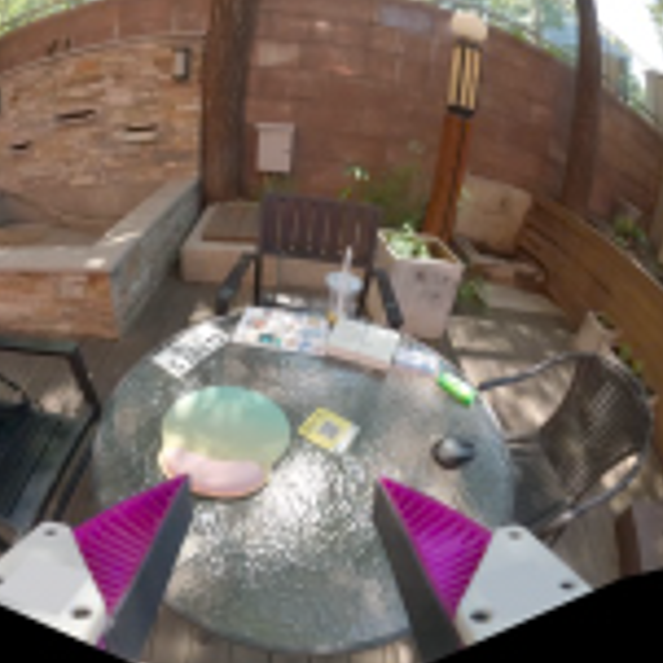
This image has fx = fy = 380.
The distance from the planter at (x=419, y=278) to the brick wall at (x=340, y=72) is 7.3 feet.
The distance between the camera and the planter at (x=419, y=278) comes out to 6.7 feet.
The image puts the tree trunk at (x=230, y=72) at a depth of 8.4 feet.
